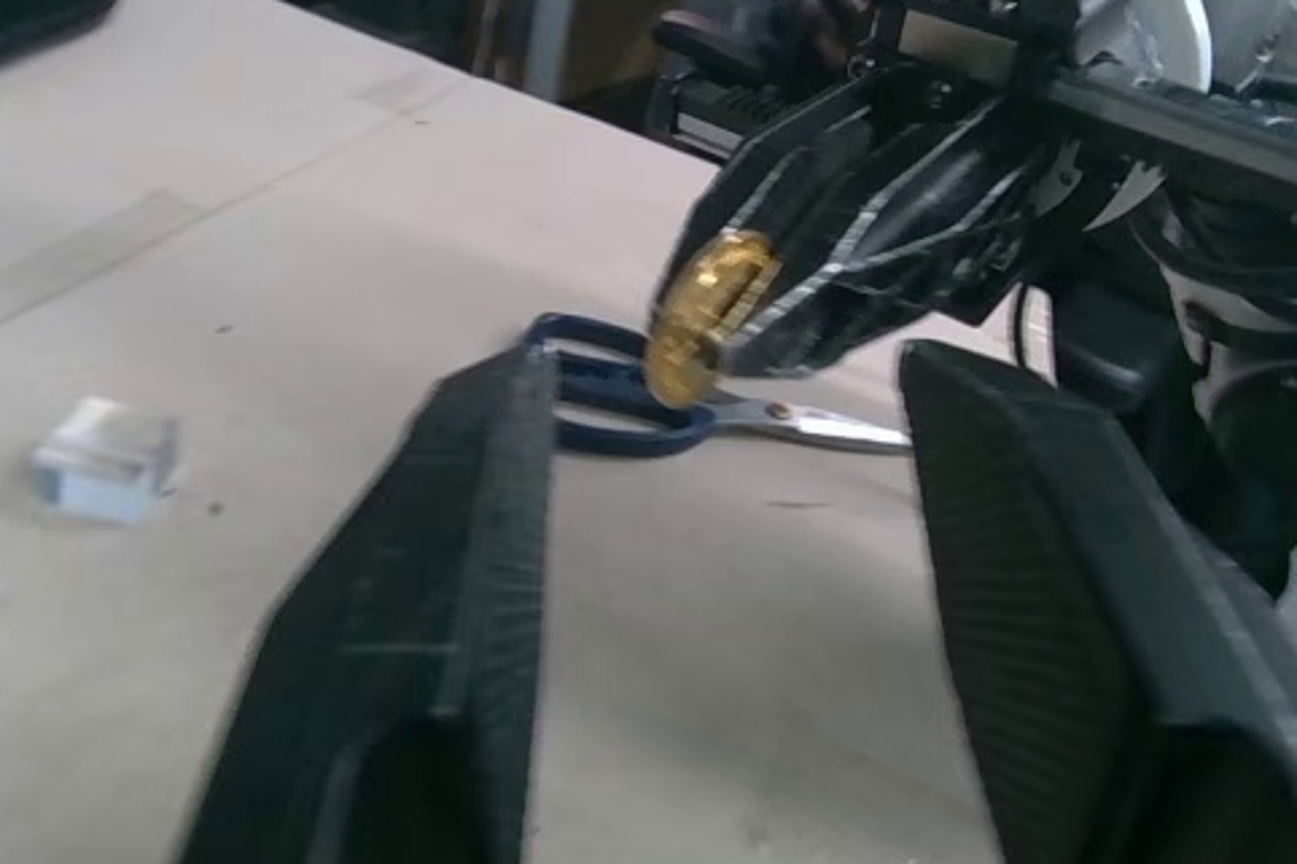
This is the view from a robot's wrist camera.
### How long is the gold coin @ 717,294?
0.023 m

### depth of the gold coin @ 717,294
0.121 m

